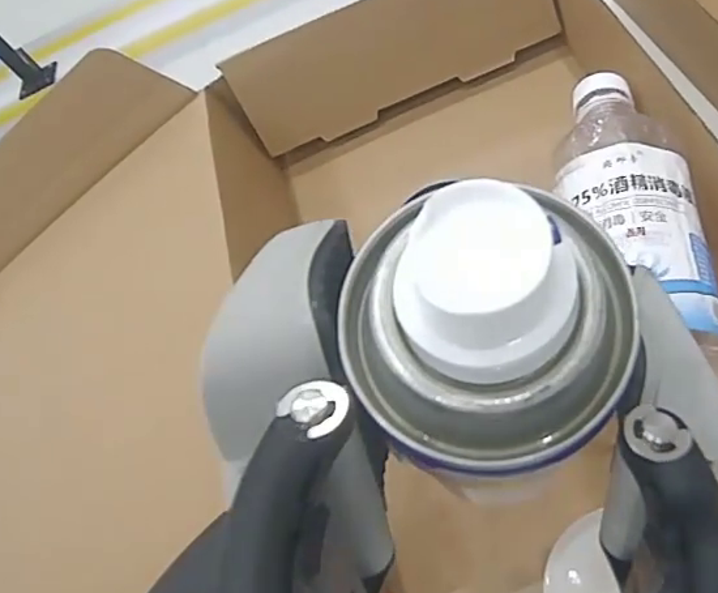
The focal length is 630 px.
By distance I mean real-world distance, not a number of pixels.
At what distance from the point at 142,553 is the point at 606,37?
0.324 meters

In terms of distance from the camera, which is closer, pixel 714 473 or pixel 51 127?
pixel 714 473

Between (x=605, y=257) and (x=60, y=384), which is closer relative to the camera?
(x=605, y=257)

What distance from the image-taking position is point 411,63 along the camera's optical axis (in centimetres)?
38.2

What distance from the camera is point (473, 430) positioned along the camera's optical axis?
0.307ft

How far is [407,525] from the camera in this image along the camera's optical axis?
0.282 meters

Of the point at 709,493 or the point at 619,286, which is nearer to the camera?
the point at 709,493

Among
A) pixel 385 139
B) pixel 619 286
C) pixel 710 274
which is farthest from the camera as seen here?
pixel 385 139

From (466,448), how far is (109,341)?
28.9cm

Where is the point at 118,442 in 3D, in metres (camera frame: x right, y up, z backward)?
(-0.108, -0.066, -0.310)

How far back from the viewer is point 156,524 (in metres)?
0.272

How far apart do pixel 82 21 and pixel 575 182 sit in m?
2.523

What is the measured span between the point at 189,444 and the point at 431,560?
113mm

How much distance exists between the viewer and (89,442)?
324 millimetres

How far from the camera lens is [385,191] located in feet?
1.244

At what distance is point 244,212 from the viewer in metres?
0.347

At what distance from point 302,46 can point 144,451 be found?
9.29 inches

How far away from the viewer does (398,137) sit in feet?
1.296

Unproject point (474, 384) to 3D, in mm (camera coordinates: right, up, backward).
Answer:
(17, -13, -92)

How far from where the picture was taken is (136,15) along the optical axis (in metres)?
2.380

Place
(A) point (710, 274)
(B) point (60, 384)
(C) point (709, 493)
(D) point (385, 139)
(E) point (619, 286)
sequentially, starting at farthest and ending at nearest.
(D) point (385, 139), (B) point (60, 384), (A) point (710, 274), (E) point (619, 286), (C) point (709, 493)

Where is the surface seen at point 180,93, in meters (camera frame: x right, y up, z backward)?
(-0.103, 0.119, -0.387)

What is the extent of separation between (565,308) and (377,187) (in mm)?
303
